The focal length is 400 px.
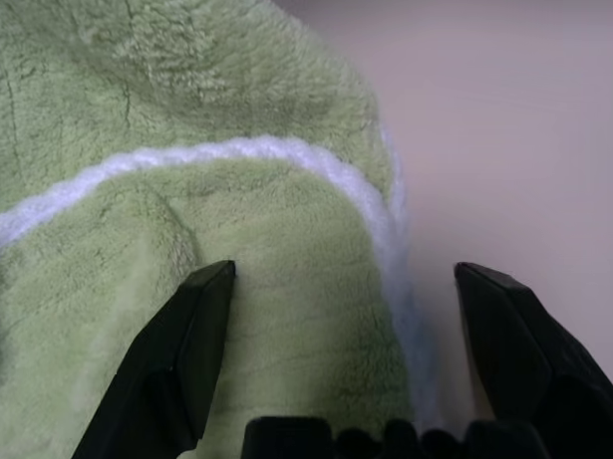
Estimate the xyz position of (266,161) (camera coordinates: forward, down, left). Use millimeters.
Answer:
(133, -23, 13)

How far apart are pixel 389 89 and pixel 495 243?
0.078 meters

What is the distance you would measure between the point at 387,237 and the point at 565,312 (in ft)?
0.202

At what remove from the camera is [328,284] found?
12.2 centimetres

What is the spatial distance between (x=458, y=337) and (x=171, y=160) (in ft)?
0.371

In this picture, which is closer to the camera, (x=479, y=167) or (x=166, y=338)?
(x=166, y=338)

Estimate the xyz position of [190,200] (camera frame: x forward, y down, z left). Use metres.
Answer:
(0.134, -0.010, 0.039)

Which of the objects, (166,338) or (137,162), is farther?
(137,162)

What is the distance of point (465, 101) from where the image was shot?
0.158 meters

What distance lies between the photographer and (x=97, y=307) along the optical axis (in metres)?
0.128

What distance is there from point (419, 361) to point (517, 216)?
6.6 cm

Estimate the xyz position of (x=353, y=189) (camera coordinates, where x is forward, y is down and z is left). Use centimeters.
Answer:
(13.0, -1.3, -1.6)

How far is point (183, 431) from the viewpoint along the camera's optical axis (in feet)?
0.271

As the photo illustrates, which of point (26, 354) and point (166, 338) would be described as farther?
point (26, 354)

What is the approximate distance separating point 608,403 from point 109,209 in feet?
0.469

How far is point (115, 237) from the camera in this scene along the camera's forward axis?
0.436 ft

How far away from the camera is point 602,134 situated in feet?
0.460

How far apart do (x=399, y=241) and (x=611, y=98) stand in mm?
99

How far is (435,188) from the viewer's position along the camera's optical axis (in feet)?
0.491

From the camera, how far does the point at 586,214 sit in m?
0.133

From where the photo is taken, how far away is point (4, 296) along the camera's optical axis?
0.433 feet
